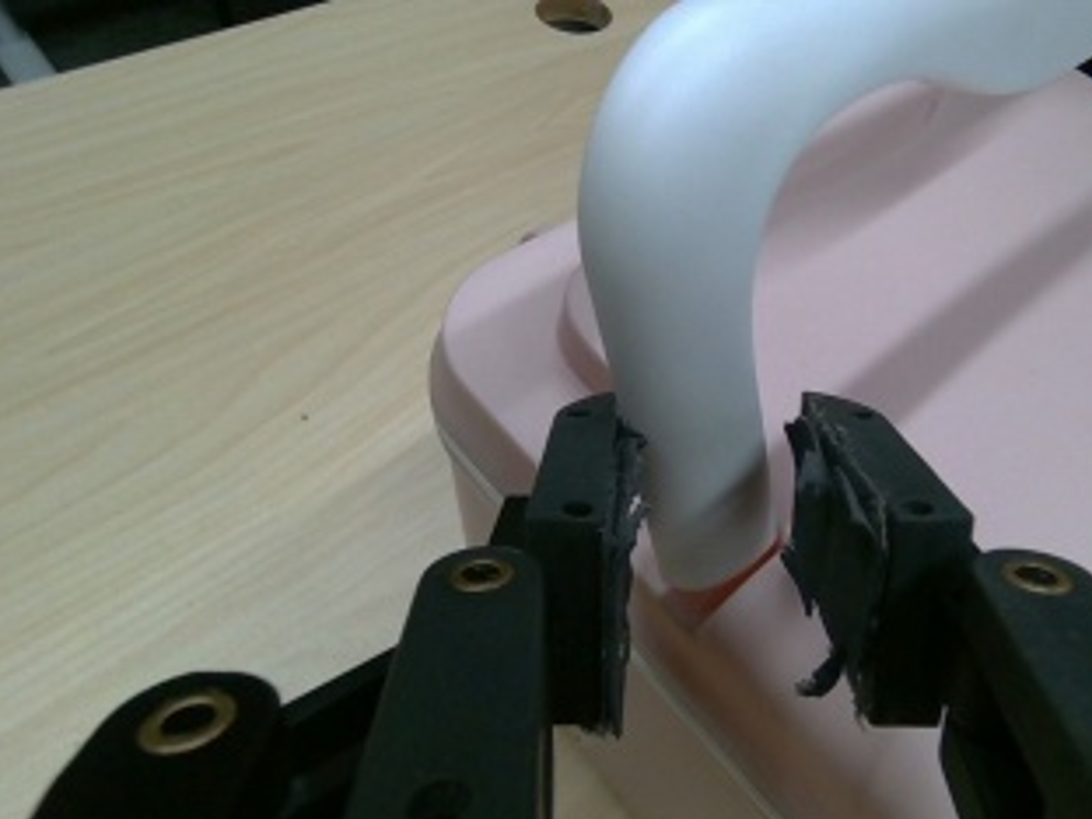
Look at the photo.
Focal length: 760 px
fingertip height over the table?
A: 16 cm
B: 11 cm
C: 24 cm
A
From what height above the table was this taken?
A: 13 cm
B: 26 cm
B
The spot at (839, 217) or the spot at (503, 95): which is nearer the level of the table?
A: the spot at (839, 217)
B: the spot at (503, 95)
B
